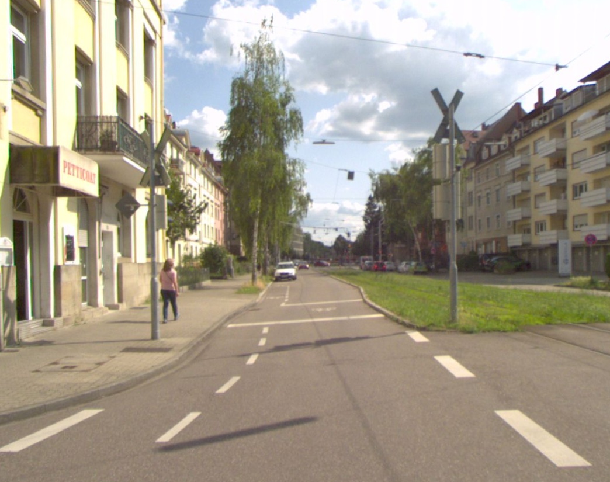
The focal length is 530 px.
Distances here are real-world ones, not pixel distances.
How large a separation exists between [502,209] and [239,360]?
197ft

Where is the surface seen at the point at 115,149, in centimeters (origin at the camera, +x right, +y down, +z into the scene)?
(-481, -231, 1410)

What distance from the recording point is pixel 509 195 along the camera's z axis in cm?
5938

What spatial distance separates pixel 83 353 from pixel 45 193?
4.25 m

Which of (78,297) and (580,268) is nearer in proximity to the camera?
(78,297)

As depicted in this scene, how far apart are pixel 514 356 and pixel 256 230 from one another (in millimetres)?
23910

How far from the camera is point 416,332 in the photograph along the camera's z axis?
37.5 feet

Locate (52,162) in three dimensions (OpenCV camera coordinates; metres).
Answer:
(-4.86, -1.50, 10.70)

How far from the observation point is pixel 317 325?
1406 cm

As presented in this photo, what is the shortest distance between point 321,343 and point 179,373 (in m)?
3.28

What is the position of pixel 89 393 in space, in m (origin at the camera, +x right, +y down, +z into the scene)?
(-2.95, 2.11, 7.38)

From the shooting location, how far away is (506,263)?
162 feet

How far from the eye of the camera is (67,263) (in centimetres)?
1292

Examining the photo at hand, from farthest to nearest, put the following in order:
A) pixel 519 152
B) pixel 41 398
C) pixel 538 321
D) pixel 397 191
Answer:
pixel 397 191 → pixel 519 152 → pixel 538 321 → pixel 41 398

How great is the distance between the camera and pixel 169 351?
416 inches

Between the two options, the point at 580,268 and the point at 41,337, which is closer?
the point at 41,337

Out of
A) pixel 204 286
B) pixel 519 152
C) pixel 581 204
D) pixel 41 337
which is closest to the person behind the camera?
pixel 41 337

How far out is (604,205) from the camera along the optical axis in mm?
42595

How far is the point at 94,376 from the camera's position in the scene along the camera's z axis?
8.34m

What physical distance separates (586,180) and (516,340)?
41.3m

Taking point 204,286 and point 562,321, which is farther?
point 204,286

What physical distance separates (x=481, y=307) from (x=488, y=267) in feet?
126

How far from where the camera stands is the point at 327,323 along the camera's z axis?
14.5 metres
